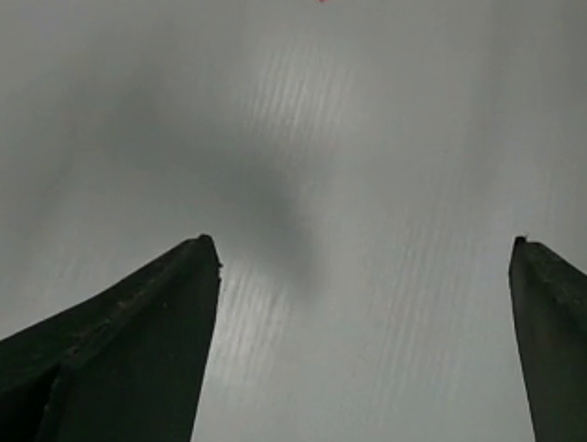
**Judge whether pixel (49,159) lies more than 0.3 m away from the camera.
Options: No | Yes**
Yes

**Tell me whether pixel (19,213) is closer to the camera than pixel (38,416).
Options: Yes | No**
No

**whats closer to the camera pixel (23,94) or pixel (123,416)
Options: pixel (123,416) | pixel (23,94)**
pixel (123,416)

